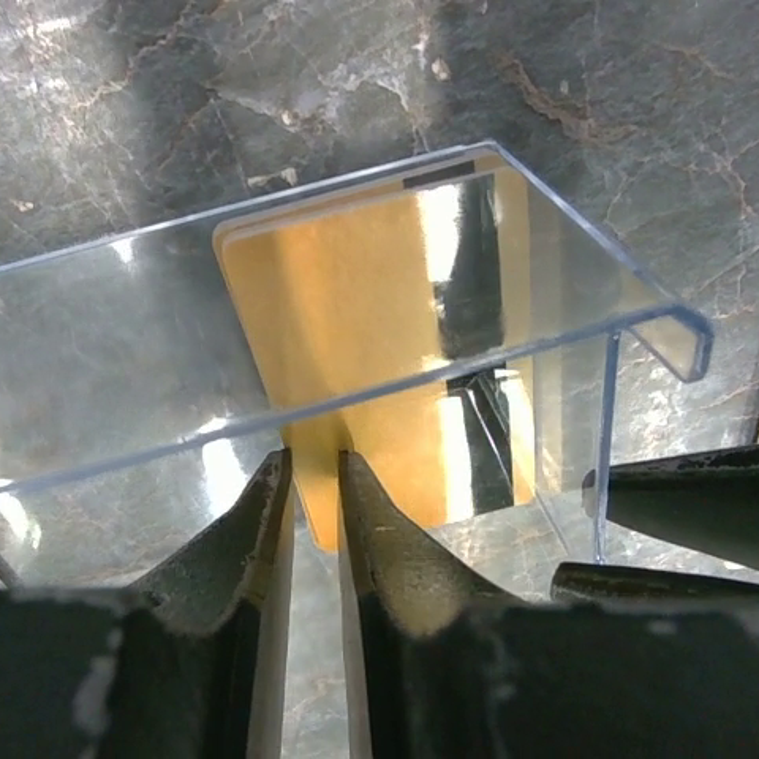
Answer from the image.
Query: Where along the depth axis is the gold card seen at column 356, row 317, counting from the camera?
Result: about 134 millimetres
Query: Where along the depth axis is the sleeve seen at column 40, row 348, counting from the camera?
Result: about 139 millimetres
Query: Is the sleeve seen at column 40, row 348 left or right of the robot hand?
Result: left
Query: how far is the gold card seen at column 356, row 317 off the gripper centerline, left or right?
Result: 8 millimetres right
